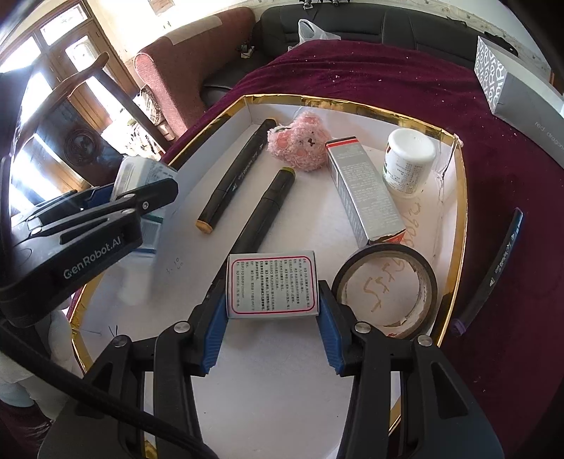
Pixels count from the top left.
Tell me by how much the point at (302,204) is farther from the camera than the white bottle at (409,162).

2.6 in.

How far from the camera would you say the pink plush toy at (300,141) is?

6.2 in.

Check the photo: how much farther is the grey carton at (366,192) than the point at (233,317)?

1.0 in.

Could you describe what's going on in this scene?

A black gripper holds a small printed box or tin over a white tray with a gold rim. Inside the tray are two dark pens or markers, a fluffy pink toy, a narrow box, a white bottle and a roll of black tape. The tray sits on a dark maroon cloth, with seating in the background.

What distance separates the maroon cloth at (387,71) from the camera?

9.8 in.

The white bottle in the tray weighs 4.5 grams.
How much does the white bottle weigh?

The white bottle weighs 4.5 grams.

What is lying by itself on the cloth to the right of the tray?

A dark pen or marker

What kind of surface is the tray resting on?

It is resting on a surface covered with a dark maroon cloth.

